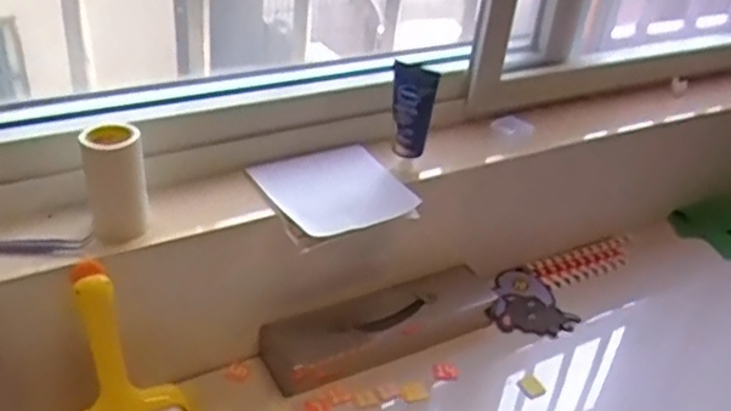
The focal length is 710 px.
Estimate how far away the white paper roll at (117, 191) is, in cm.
67.2
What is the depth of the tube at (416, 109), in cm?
79.9
